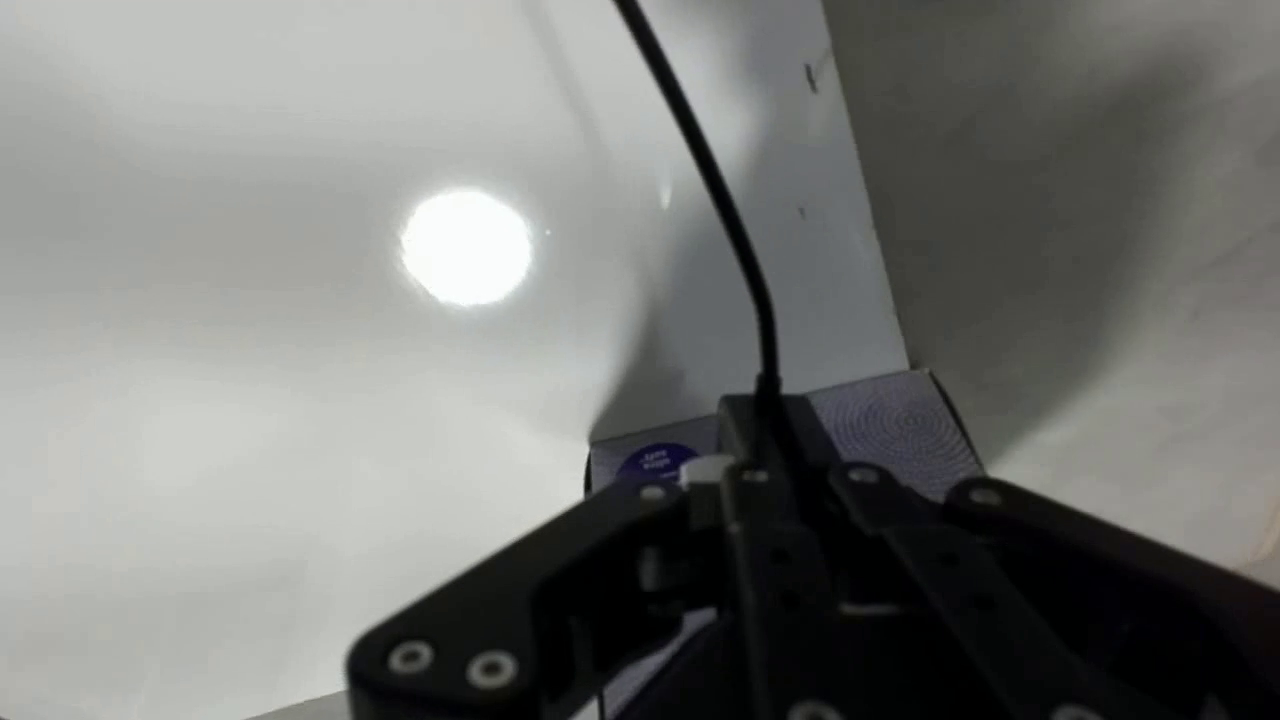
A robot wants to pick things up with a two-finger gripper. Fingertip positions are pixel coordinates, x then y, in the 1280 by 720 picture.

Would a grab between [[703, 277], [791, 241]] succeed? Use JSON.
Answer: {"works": true}

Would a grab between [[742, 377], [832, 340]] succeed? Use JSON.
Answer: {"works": false, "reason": "misses"}

